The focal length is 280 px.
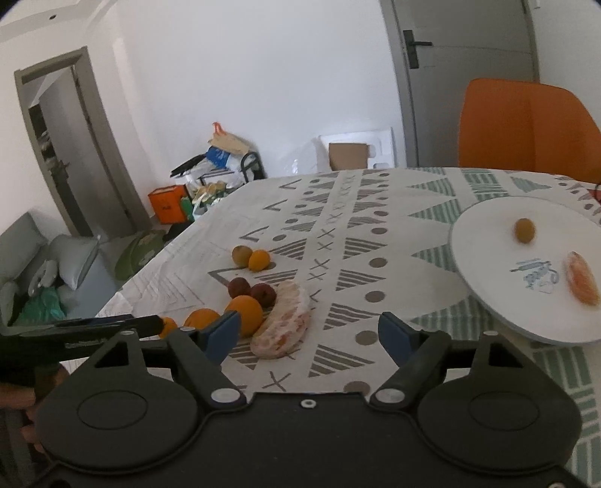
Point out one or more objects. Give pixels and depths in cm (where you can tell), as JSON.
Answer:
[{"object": "orange segment", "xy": [583, 283]}, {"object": "white plate", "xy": [485, 259], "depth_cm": 23.9}, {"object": "orange chair", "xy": [526, 126], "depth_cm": 51.8}, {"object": "small brown fruit", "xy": [524, 230], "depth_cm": 24.0}]

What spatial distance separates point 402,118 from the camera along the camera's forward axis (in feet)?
4.76

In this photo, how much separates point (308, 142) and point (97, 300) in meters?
1.58

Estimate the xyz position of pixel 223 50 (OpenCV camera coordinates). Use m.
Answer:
(-0.587, -1.362, 1.513)

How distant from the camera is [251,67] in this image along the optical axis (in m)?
1.54

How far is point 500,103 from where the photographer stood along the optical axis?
0.52 metres

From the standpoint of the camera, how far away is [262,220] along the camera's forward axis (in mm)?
428

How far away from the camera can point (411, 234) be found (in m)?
0.31

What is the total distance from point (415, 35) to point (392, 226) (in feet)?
4.81

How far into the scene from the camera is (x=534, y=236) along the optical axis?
0.23m

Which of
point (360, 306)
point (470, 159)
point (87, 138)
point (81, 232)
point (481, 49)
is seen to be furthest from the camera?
point (81, 232)

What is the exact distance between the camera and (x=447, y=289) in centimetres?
23.5

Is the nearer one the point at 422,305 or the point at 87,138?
the point at 422,305

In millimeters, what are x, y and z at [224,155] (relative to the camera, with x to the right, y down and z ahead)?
(-576, -634, 1782)

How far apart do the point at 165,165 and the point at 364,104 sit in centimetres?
184.2

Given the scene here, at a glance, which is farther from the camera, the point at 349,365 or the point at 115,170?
the point at 115,170

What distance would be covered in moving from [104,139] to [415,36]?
2.69m

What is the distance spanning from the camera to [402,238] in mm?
309
